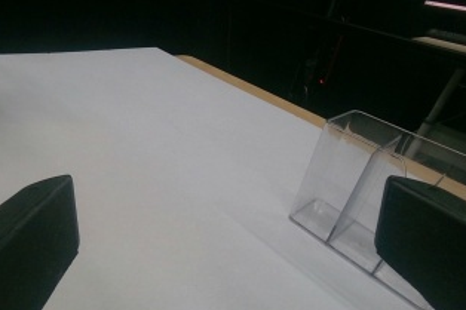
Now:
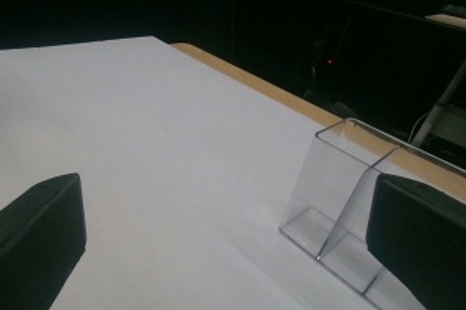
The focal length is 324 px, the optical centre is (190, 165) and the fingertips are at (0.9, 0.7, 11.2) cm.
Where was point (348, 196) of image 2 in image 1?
[351, 189]
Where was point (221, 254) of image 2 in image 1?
[236, 237]
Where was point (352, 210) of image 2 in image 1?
[356, 202]
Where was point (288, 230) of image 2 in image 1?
[297, 218]
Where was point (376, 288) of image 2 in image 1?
[383, 268]
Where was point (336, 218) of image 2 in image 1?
[341, 209]
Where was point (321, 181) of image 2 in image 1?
[326, 177]
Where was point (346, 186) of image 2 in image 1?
[349, 181]
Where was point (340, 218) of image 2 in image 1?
[345, 209]
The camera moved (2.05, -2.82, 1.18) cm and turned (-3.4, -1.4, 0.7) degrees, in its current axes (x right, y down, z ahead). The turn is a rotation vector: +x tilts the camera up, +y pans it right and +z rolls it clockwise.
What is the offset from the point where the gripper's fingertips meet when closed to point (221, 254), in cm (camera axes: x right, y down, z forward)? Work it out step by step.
Match in image 1: (236, 237)
Lens distortion: small
With the camera's turn undone = (236, 237) rotated by (3.4, 1.4, -0.7) degrees = (244, 217)
Disparity in y = 217 - 254 = -37 px
Pixels from centre = 217 - 165 = 52 px
Depth = (focal length × move down - pixels from centre × move ahead) / disparity = (324 × (-2.82) - 52 × 1.18) / (-37) = (-913.68 - 61.36) / (-37) = -975.04 / (-37) = 26.4 cm
Right of the camera = (x - centre x) × depth / focal length = (221 - 190) × 26.4 / 324 = 2.5 cm
Down from the camera = (y - centre y) × depth / focal length = (254 - 165) × 26.4 / 324 = 7.3 cm
From the fingertips = (right, down, depth) - fingertips = (2.5, 7.3, 26.4) - (0.9, 0.7, 11.2) = (1.6, 6.6, 15.2) cm
Would closing now pinch that exact spot? no
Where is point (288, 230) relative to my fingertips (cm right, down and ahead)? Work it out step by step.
Match in image 1: (297, 218)
Lens distortion: small
With the camera's turn undone = (297, 218) rotated by (3.4, 1.4, -0.7) degrees = (306, 197)
Disparity in y = 197 - 230 = -33 px
Pixels from centre = 197 - 165 = 32 px
Depth = (focal length × move down - pixels from centre × move ahead) / disparity = (324 × (-2.82) - 32 × 1.18) / (-33) = (-913.68 - 37.76) / (-33) = -951.44 / (-33) = 28.8 cm
Right of the camera = (x - centre x) × depth / focal length = (288 - 190) × 28.8 / 324 = 8.7 cm
Down from the camera = (y - centre y) × depth / focal length = (230 - 165) × 28.8 / 324 = 5.8 cm
From the fingertips = (right, down, depth) - fingertips = (8.7, 5.8, 28.8) - (0.9, 0.7, 11.2) = (7.8, 5.1, 17.6) cm
Would closing now pinch that exact spot? no
